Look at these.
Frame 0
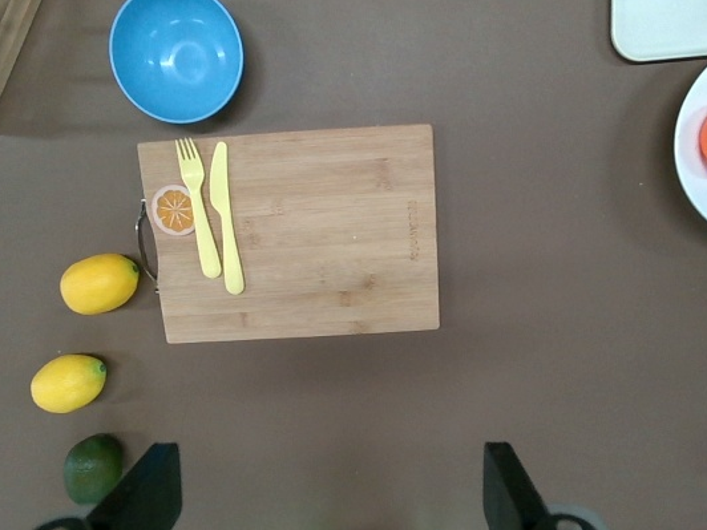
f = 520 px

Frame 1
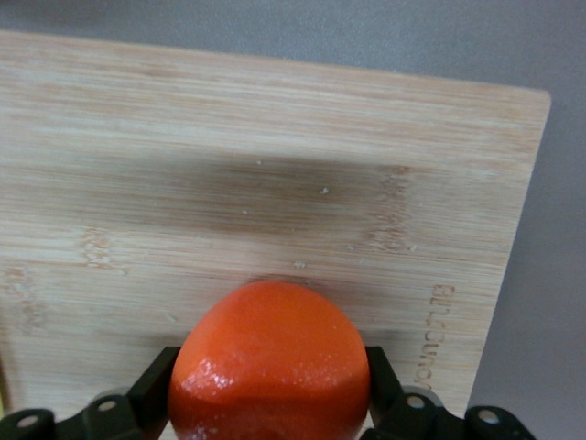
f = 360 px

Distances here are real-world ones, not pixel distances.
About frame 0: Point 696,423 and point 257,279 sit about 58.1 cm from each other.
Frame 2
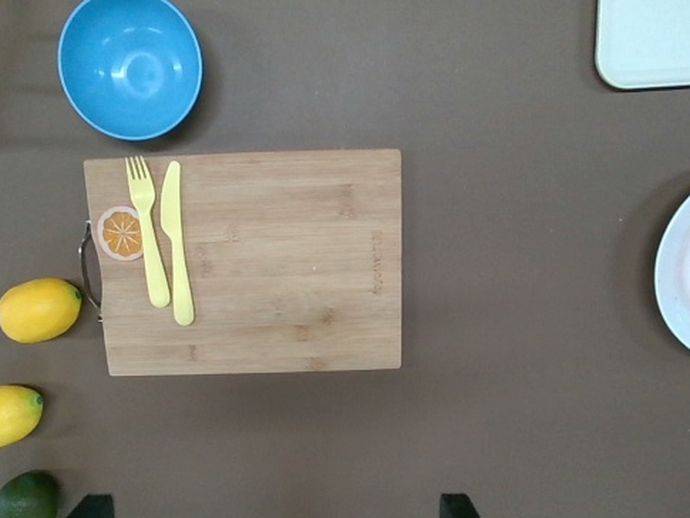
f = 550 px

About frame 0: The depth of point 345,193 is 58.1 cm.
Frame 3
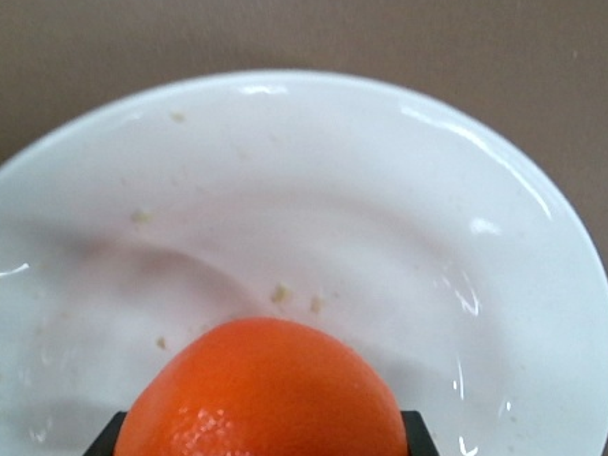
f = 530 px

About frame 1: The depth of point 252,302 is 12.8 cm.
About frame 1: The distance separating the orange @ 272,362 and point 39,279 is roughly 11.6 cm.
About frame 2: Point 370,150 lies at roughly 58.6 cm from the camera.
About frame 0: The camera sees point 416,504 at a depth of 67.9 cm.
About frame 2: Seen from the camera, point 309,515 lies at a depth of 65.0 cm.
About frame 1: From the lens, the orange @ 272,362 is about 11.1 cm away.
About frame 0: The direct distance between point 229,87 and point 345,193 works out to 16.7 cm.
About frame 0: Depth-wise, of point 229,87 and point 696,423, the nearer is point 229,87.
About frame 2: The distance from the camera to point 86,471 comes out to 62.7 cm.
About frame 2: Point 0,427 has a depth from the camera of 55.9 cm.
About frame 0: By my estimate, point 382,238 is 59.2 cm from the camera.
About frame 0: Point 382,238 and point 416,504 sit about 36.1 cm from each other.
